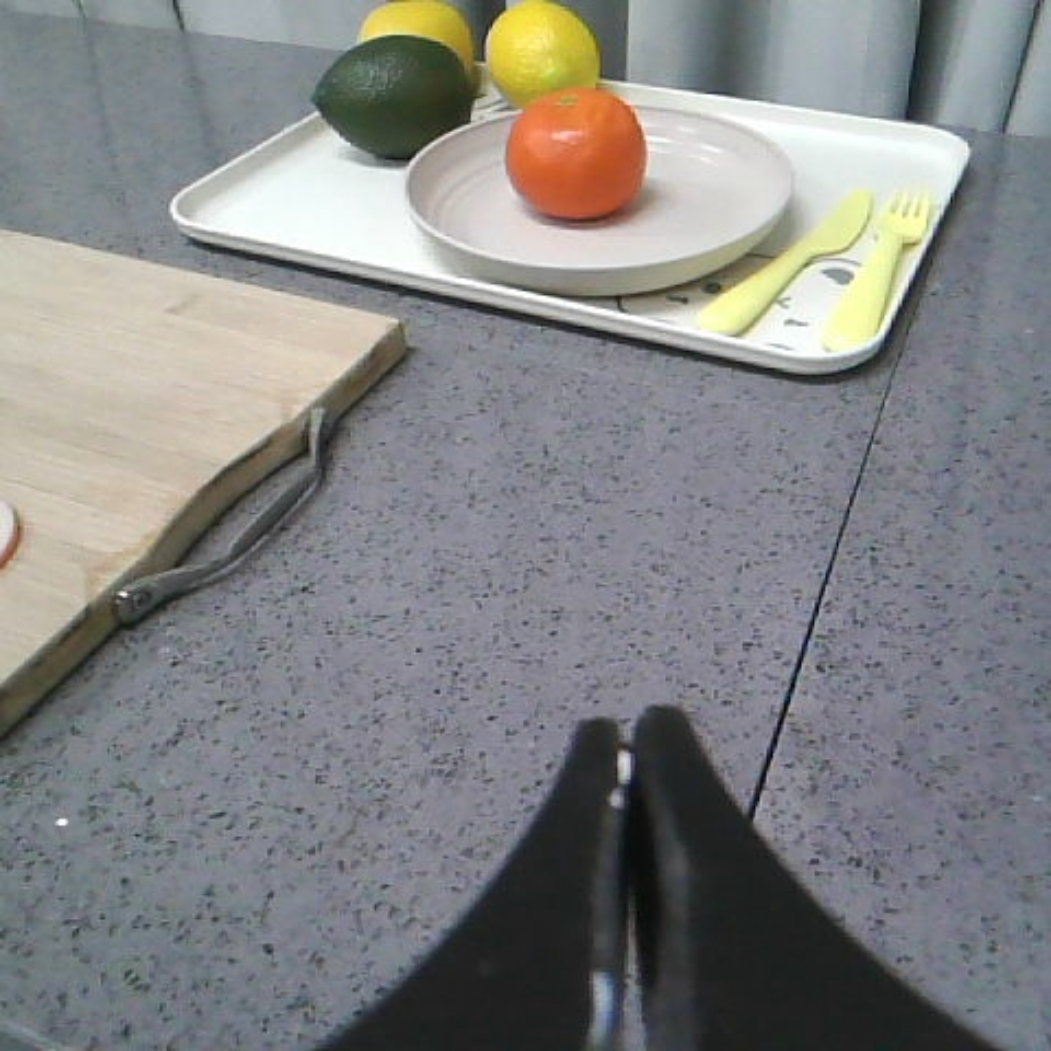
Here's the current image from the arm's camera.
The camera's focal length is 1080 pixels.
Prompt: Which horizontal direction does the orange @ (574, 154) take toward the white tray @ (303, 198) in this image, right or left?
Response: left

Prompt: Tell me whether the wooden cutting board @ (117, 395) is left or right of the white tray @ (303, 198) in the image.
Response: left

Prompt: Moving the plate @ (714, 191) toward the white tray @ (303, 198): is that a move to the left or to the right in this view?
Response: left

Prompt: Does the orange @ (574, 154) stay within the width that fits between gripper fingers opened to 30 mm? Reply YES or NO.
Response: NO

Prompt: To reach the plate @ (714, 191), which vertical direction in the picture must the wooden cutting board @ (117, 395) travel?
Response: up

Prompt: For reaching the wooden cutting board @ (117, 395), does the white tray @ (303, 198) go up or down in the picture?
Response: down

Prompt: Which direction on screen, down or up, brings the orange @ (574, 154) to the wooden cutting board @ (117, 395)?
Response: down

